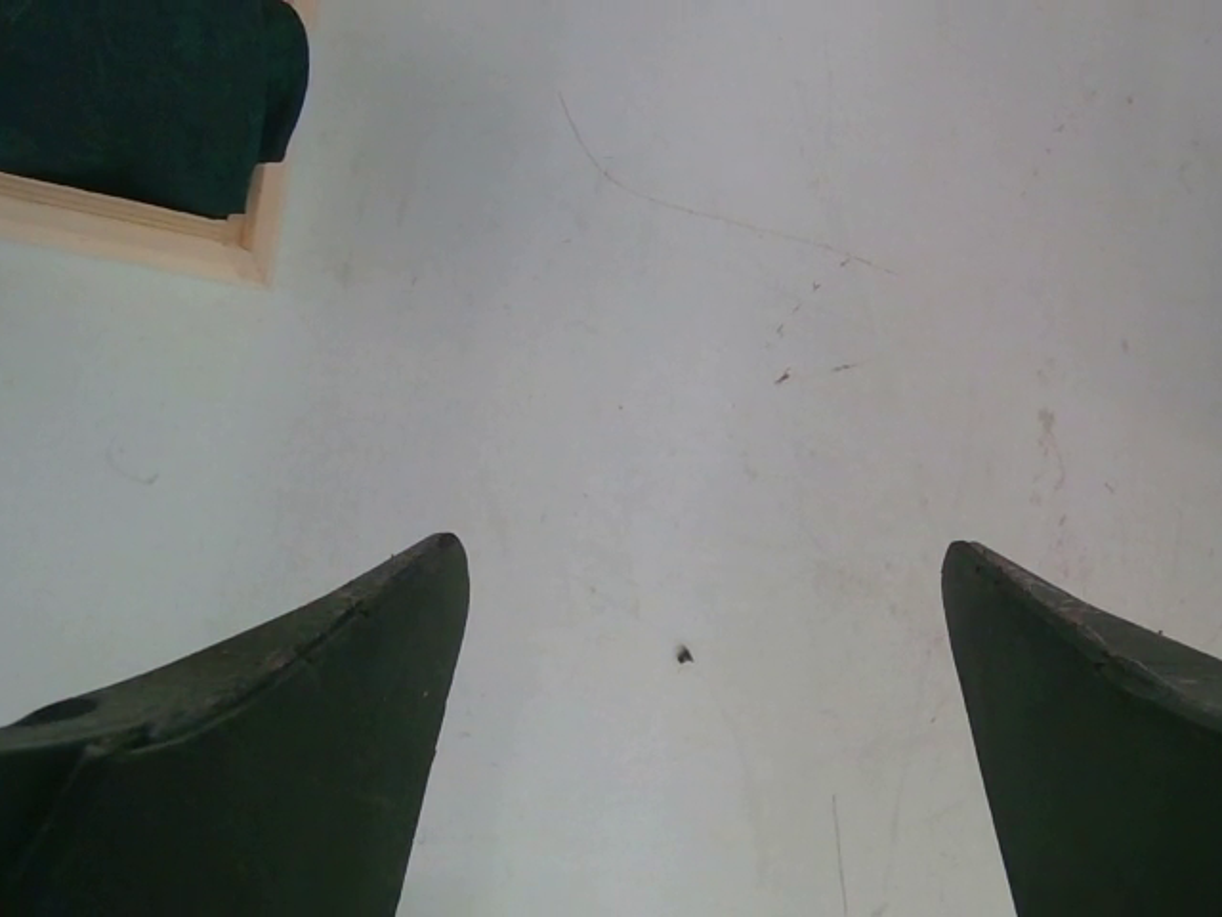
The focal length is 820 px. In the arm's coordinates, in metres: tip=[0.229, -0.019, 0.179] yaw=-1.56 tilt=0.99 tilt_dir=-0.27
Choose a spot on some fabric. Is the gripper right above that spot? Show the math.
Fabric: at (113, 96)
Where the gripper would land: (525, 527)
Error right in the picture ~ -0.114 m
Error up in the picture ~ 0.106 m
Picture right, in the arm's axes = (cos(yaw), sin(yaw)) = (cos(-1.56), sin(-1.56)) = (0.011, -1.000)
Picture up, in the arm's axes = (-sin(yaw), cos(yaw)) = (1.000, 0.011)
Move = error right * picture right + error up * picture up = -0.114 * (0.011, -1.000) + 0.106 * (1.000, 0.011) = (0.105, 0.115) m
New position = tip + move = (0.229, -0.019) + (0.105, 0.115) = (0.334, 0.096) m
Distance to move = sqrt(0.105**2 + 0.115**2) = 0.156 m
Lined up (within 0.02 m)? 0.156 >= 0.02, so no
